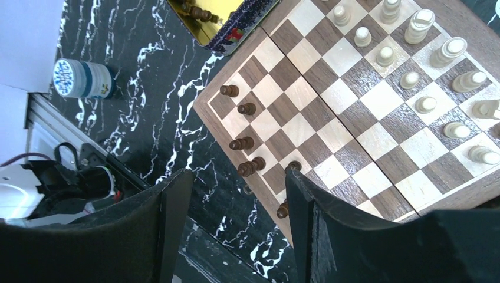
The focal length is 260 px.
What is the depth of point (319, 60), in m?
0.280
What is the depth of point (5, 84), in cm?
55.4
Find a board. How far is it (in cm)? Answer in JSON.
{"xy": [337, 121], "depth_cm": 28.0}
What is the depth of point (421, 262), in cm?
3.9
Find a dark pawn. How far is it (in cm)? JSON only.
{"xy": [242, 144], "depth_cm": 30.7}
